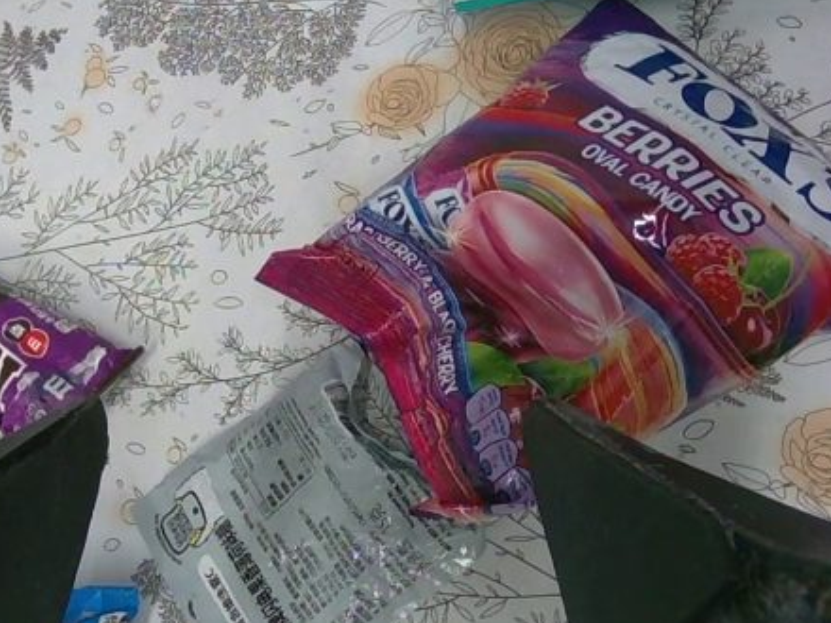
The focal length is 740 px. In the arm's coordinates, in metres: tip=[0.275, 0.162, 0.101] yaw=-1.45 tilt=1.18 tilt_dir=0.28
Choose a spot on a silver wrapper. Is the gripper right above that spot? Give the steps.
Silver wrapper: pixel (276, 546)
Spot straight below the gripper: (409, 456)
Error right in the image ~ -0.045 m
Error up in the image ~ -0.026 m
Image right, in the arm's axes = (cos(yaw), sin(yaw)) = (cos(-1.45), sin(-1.45)) = (0.121, -0.993)
Image up, in the arm's axes = (-sin(yaw), cos(yaw)) = (0.993, 0.121)
Move = error right * image right + error up * image up = -0.045 * (0.121, -0.993) + (-0.026) * (0.993, 0.121) = (-0.031, 0.042) m
Target = tip + move = (0.275, 0.162) + (-0.031, 0.042) = (0.244, 0.204) m
Distance to move = sqrt((-0.031)**2 + 0.042**2) = 0.052 m
Lined up (within 0.02 m)? 0.052 >= 0.02, so no
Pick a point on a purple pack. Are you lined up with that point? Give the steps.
Purple pack: pixel (614, 261)
Spot straight below the gripper: (409, 456)
Error right in the image ~ 0.061 m
Error up in the image ~ 0.042 m
Image right, in the arm's axes = (cos(yaw), sin(yaw)) = (cos(-1.45), sin(-1.45)) = (0.121, -0.993)
Image up, in the arm's axes = (-sin(yaw), cos(yaw)) = (0.993, 0.121)
Move = error right * image right + error up * image up = 0.061 * (0.121, -0.993) + 0.042 * (0.993, 0.121) = (0.049, -0.055) m
Target = tip + move = (0.275, 0.162) + (0.049, -0.055) = (0.324, 0.107) m
Distance to move = sqrt(0.049**2 + (-0.055)**2) = 0.074 m
Lined up (within 0.02 m)? 0.074 >= 0.02, so no
